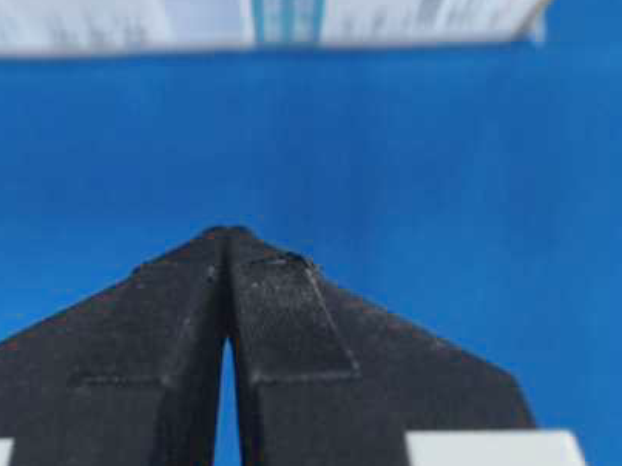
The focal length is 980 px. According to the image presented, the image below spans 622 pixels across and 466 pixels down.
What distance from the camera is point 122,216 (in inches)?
12.56

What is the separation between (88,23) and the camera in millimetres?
294

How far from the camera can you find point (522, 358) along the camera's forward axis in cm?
31.9

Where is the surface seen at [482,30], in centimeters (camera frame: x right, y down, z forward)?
(5.4, -6.4, 31.4)

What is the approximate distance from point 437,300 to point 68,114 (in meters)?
0.14

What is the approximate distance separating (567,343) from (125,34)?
0.17 meters

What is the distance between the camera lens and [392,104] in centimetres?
32.6

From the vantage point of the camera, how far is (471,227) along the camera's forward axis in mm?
323

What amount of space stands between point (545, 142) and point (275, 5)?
10.3cm

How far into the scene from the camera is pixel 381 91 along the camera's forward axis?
326mm

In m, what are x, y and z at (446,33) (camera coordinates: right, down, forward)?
(0.043, -0.064, 0.316)

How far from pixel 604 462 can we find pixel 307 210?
0.403 ft

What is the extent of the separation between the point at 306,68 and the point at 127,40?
0.06 metres

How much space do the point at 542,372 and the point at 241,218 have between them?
0.11 meters

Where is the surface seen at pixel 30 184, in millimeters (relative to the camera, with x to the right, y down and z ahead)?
(-93, -16, 319)

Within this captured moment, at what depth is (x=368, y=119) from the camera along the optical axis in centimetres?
32.5

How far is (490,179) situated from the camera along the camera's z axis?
0.32 m

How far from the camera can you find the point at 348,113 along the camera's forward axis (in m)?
0.33
